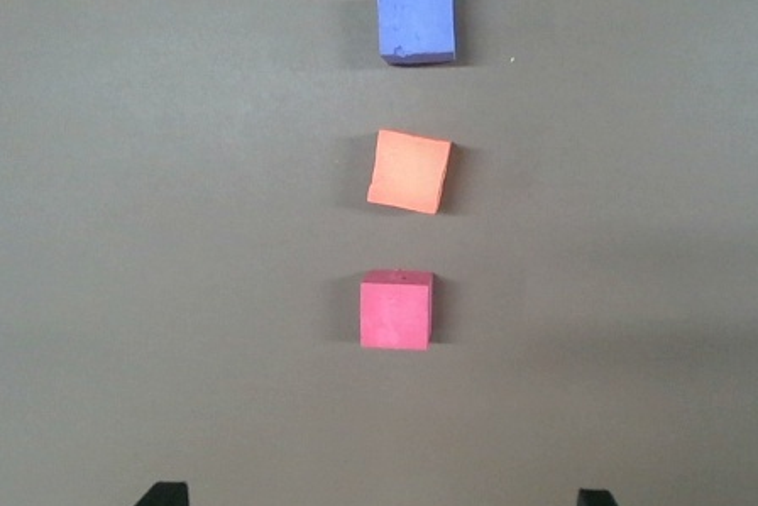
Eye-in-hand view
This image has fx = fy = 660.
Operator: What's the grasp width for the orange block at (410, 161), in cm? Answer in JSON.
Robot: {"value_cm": 6.0}
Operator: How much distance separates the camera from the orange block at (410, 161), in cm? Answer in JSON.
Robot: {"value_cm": 55.0}
